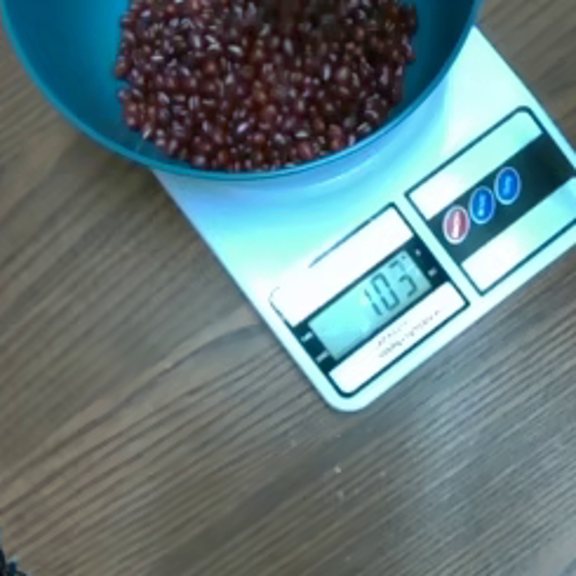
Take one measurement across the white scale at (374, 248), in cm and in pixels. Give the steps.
Actual size ~ 15.3 cm
Opposite edges: (250, 299), (530, 92)
Size in the image = sqrt((530 - 250)**2 + (299 - 92)**2) = 348 px
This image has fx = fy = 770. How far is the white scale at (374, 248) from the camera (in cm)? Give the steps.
Distance from the camera = focal length * actual size / size in the image = 770 * 15.3 / 348 = 33.9 cm
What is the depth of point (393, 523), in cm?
33.4
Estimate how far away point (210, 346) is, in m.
0.343
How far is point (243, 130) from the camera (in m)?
0.293
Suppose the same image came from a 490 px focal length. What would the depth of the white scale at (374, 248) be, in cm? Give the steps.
Distance from the camera = focal length * actual size / size in the image = 490 * 15.3 / 348 = 21.5 cm
